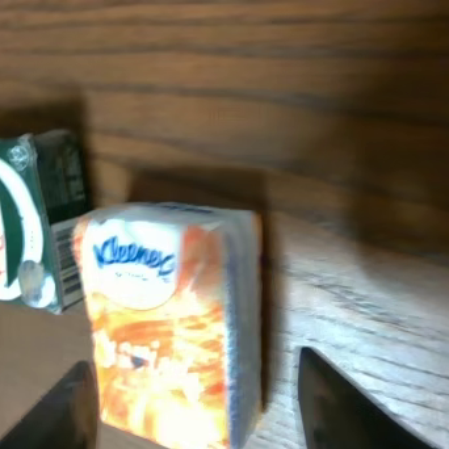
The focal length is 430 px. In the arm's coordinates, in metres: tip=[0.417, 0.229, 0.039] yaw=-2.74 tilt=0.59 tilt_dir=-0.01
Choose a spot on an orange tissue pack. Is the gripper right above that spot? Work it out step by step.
Orange tissue pack: pixel (166, 255)
Spot straight below the gripper: (230, 348)
Error right in the picture ≈ -0.016 m
Error up in the picture ≈ 0.025 m
Picture right, in the arm's axes = (cos(yaw), sin(yaw)) = (cos(-2.74), sin(-2.74)) = (-0.920, -0.391)
Picture up, in the arm's axes = (-sin(yaw), cos(yaw)) = (0.391, -0.920)
Move = error right × picture right + error up × picture up = -0.016 × (-0.920, -0.391) + 0.025 × (0.391, -0.920) = (0.024, -0.017) m
Goal = tip + move = (0.417, 0.229) + (0.024, -0.017) = (0.441, 0.212) m
Length of the move = √(0.024² + (-0.017)²) = 0.029 m
Lined up (within 0.02 m)? 0.029 ≥ 0.02, so no
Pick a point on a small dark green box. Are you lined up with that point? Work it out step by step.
Small dark green box: pixel (11, 183)
Spot straight below the gripper: (230, 348)
Error right in the picture ≈ -0.086 m
Error up in the picture ≈ 0.041 m
Picture right, in the arm's axes = (cos(yaw), sin(yaw)) = (cos(-2.74), sin(-2.74)) = (-0.920, -0.391)
Picture up, in the arm's axes = (-sin(yaw), cos(yaw)) = (0.391, -0.920)
Move = error right × picture right + error up × picture up = -0.086 × (-0.920, -0.391) + 0.041 × (0.391, -0.920) = (0.095, -0.004) m
Goal = tip + move = (0.417, 0.229) + (0.095, -0.004) = (0.512, 0.225) m
Length of the move = √(0.095² + (-0.004)²) = 0.095 m
Lined up (within 0.02 m)? 0.095 ≥ 0.02, so no
